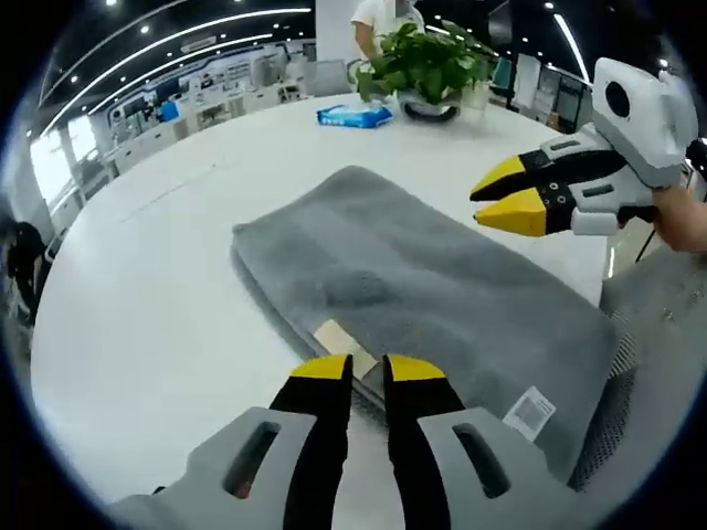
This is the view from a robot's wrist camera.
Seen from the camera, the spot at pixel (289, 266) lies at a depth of 7.2 inches.
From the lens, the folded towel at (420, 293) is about 6.3 inches away.
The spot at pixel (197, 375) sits 4.9 inches from the camera.
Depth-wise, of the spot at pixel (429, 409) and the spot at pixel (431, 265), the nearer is the spot at pixel (429, 409).
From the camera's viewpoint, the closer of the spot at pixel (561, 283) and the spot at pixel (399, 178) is the spot at pixel (561, 283).
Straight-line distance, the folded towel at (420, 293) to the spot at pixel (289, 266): 4.0 inches.
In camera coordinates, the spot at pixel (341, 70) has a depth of 71.6 inches.
